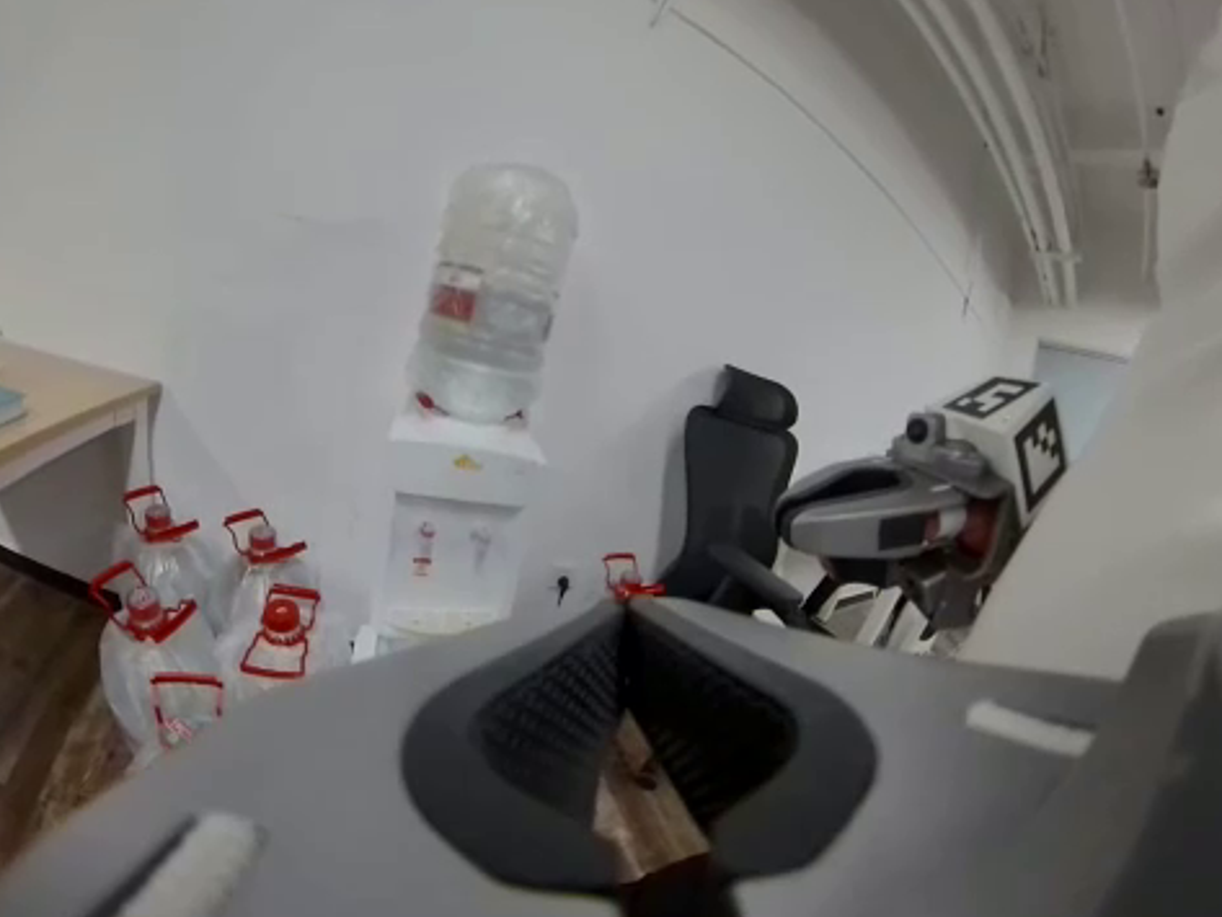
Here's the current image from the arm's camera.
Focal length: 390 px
I need the width of the bottle seen at (510, 218). Tell me briefly.
Answer:
It measures about 238 mm.
Checking: how far is the bottle seen at (510, 218) from my camera right now? Tell me briefly.
Answer:
About 634 mm.
